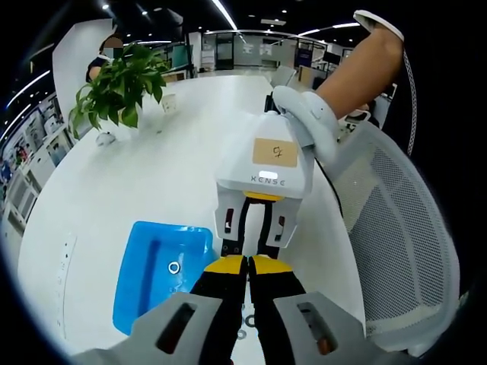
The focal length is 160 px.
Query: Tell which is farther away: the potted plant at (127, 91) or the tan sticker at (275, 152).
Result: The potted plant is further.
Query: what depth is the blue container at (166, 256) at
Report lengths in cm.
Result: About 20.5 centimetres.
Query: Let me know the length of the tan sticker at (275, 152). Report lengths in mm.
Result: Somewhere around 25 millimetres.
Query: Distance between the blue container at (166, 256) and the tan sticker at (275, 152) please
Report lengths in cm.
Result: It's about 22.4 centimetres.
